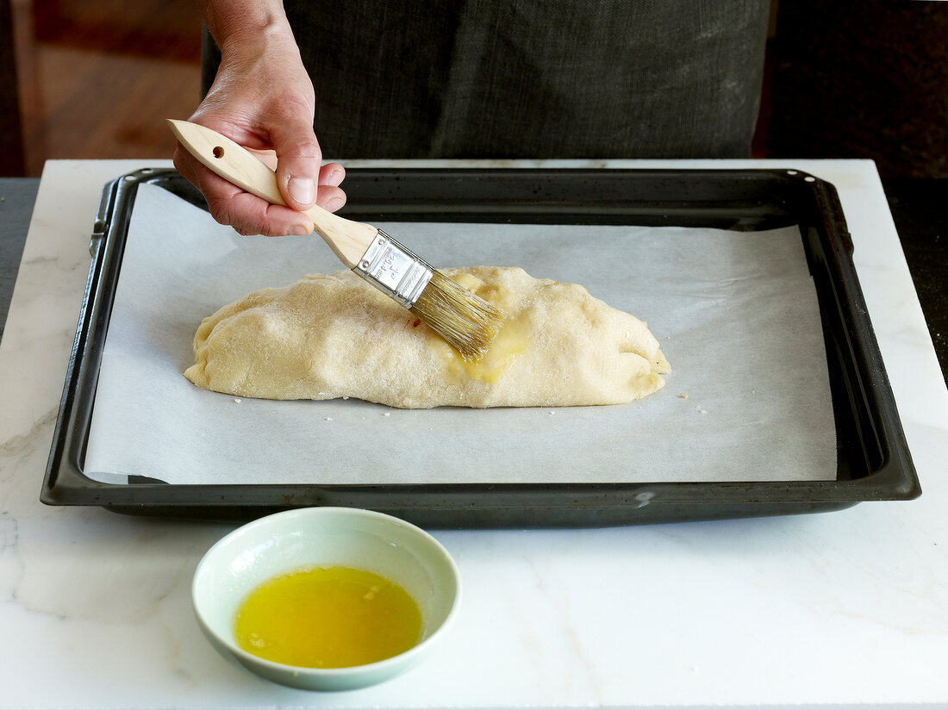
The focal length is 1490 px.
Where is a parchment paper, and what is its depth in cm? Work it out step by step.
Location: (352, 441)
Endpoints: (102, 367), (824, 361)
Apparent size = √((824 − 102)² + (367 − 361)²) = 722 px
Actual size ≈ 40.8 cm
Distance = focal length × actual size / apparent size = 1490 × 40.8 / 722 = 84.2 cm
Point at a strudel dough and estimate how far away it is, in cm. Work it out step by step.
Location: (420, 361)
Endpoints: (196, 342), (659, 350)
Apparent size = √((659 − 196)² + (350 − 342)²) = 463 px
Actual size ≈ 26.3 cm
Distance = focal length × actual size / apparent size = 1490 × 26.3 / 463 = 84.6 cm
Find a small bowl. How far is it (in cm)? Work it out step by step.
Location: (326, 548)
Endpoints: (191, 586), (458, 578)
Apparent size = √((458 − 191)² + (586 − 578)²) = 267 px
Actual size ≈ 12.7 cm
Distance = focal length × actual size / apparent size = 1490 × 12.7 / 267 = 70.9 cm
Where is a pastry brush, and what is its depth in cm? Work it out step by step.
Location: (361, 249)
Endpoints: (171, 119), (492, 340)
Apparent size = √((492 − 171)² + (340 − 119)²) = 390 px
Actual size ≈ 21.2 cm
Distance = focal length × actual size / apparent size = 1490 × 21.2 / 390 = 81.0 cm
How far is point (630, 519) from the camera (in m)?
0.758
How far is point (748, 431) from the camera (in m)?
0.824
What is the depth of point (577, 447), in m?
0.816
